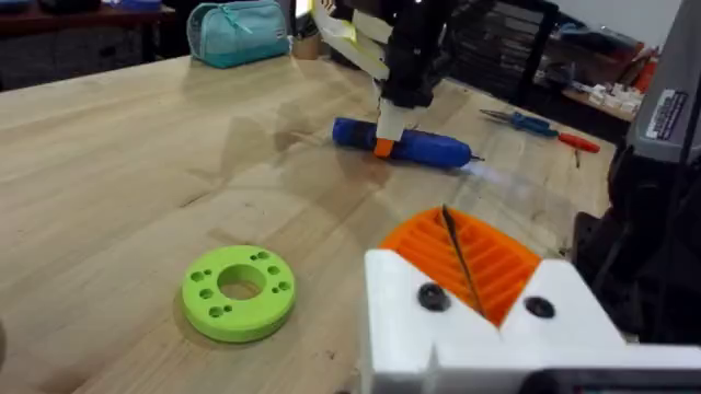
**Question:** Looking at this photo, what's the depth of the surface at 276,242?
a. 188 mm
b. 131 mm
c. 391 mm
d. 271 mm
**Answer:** c.

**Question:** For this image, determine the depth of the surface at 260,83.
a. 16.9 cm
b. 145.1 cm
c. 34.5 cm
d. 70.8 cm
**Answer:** d.

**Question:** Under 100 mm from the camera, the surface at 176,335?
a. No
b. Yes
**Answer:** a.

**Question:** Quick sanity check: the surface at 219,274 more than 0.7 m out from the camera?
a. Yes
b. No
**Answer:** b.

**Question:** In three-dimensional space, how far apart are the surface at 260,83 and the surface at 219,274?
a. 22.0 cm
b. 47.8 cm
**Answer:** b.

